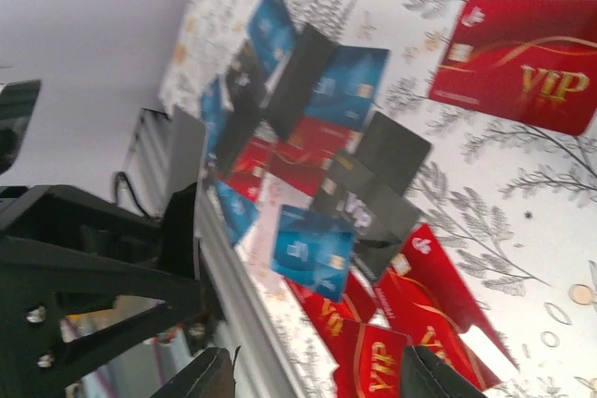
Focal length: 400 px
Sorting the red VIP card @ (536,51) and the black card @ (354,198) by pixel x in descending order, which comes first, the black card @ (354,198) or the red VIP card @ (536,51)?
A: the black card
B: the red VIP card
B
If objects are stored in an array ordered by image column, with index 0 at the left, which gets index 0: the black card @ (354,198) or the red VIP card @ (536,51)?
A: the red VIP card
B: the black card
B
